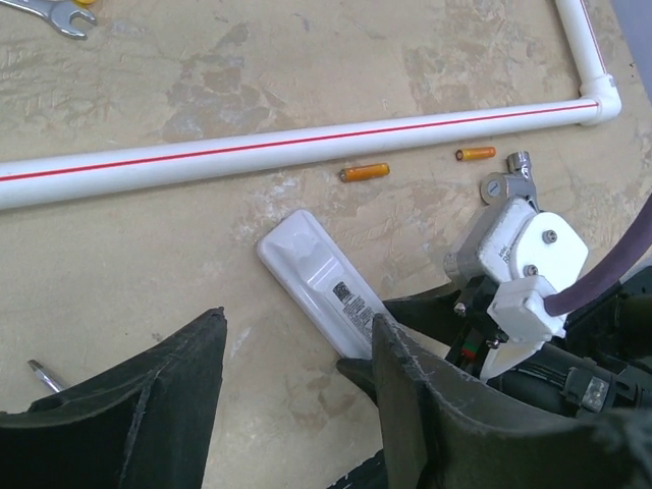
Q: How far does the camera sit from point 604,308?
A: 450 mm
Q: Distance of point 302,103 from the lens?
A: 344 mm
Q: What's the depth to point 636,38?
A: 612 mm
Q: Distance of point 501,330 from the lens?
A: 186 mm
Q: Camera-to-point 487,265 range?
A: 164 mm
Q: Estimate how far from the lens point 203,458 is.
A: 119 mm
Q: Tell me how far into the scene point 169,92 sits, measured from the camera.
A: 299 mm
